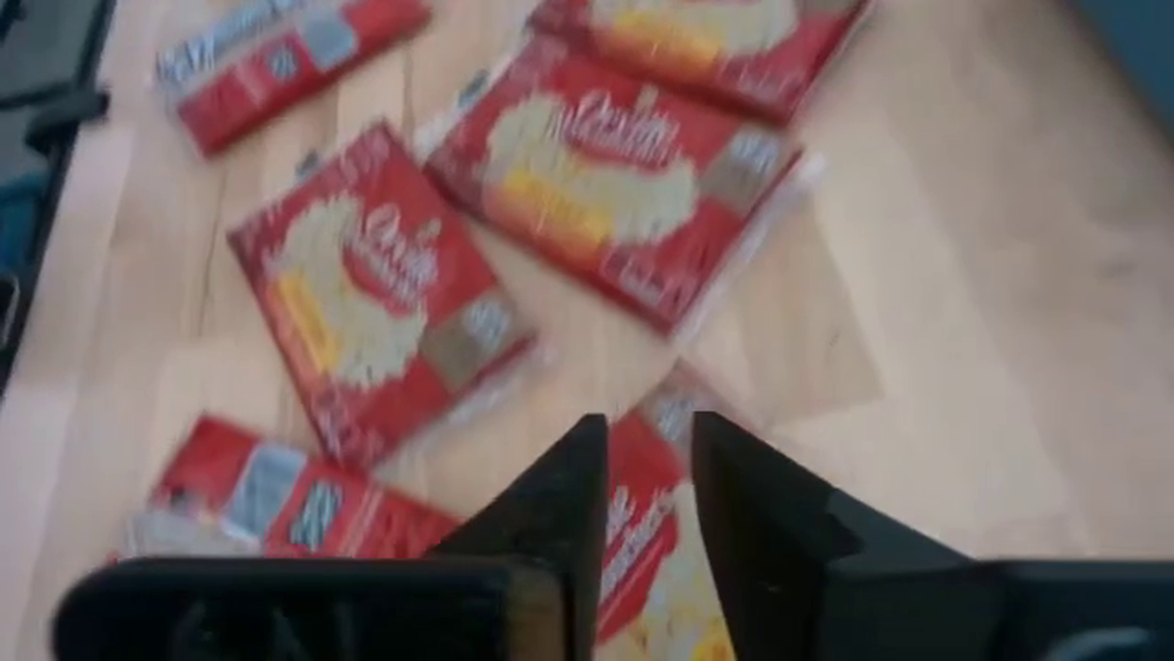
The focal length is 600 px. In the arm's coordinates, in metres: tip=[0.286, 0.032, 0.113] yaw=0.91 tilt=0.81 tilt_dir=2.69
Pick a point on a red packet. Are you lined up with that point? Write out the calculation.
Red packet: pixel (646, 533)
Spot straight below the gripper: (685, 512)
Gap right in the image ≈ -0.014 m
Gap up in the image ≈ -0.007 m
Image right, in the arm's axes = (cos(yaw), sin(yaw)) = (cos(0.91), sin(0.91)) = (0.614, 0.790)
Image up, in the arm's axes = (-sin(yaw), cos(yaw)) = (-0.790, 0.614)
Move = gap right × image right + gap up × image up = -0.014 × (0.614, 0.790) + (-0.007) × (-0.790, 0.614) = (-0.003, -0.015) m
Goal = tip + move = (0.286, 0.032) + (-0.003, -0.015) = (0.283, 0.017) m
Length of the move = √((-0.003)² + (-0.015)²) = 0.015 m
Lined up (within 0.02 m)? 0.015 < 0.02, so yes
